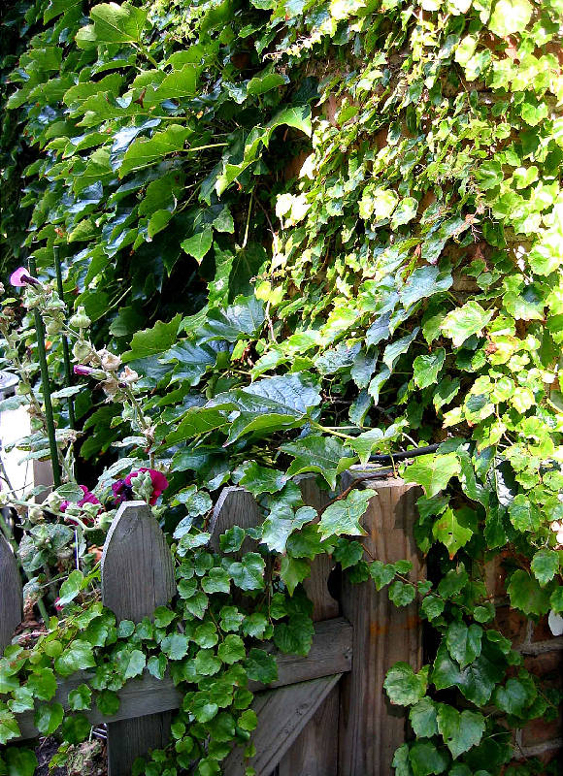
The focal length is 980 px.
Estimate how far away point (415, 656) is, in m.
1.387
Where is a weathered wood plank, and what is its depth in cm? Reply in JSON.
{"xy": [169, 695], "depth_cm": 127.9}
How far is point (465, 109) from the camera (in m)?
1.351
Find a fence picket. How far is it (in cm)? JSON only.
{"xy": [233, 516], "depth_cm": 130.8}
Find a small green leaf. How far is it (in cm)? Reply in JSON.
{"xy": [346, 515], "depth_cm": 124.6}
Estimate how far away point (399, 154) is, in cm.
146.9
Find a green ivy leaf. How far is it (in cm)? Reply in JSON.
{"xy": [319, 457], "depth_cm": 132.7}
